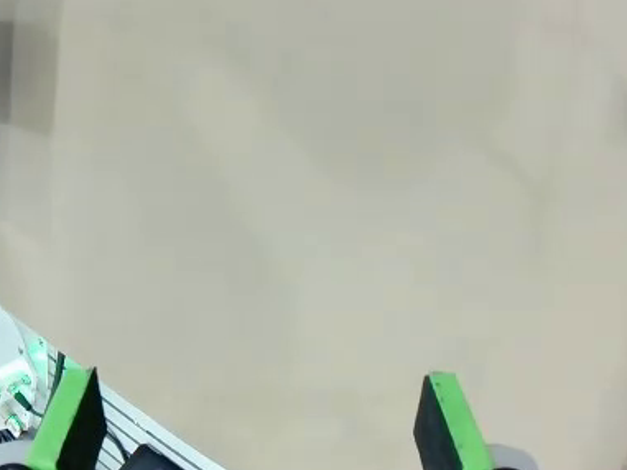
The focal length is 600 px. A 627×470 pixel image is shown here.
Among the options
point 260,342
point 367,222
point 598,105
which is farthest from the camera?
point 260,342

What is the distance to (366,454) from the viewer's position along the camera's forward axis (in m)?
0.35

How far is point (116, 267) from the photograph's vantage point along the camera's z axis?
444 millimetres

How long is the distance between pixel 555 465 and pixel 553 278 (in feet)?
0.34

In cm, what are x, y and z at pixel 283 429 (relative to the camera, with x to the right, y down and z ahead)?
(-1.8, 13.1, 38.2)

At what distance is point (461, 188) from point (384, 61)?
7.7cm

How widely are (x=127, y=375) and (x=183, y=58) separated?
0.865 ft

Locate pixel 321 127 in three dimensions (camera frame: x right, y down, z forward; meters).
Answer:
(0.005, -0.060, 0.325)

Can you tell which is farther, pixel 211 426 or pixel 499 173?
pixel 211 426

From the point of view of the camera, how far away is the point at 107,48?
40.7 centimetres

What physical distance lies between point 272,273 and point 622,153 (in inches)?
8.45

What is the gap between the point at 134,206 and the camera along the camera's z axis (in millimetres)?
421

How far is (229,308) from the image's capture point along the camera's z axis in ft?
1.27

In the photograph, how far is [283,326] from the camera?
0.36 meters

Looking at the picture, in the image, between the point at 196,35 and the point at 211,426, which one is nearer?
the point at 196,35

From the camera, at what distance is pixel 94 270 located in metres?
0.46

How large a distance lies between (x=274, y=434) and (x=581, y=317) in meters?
0.22

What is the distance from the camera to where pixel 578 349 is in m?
0.27

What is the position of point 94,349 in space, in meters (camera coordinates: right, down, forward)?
(-0.189, 0.101, 0.483)

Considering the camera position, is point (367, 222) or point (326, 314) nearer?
point (367, 222)

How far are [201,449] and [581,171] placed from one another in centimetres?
33.7

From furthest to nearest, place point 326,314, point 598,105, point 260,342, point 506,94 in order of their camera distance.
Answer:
point 260,342, point 326,314, point 506,94, point 598,105

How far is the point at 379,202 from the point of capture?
316 mm
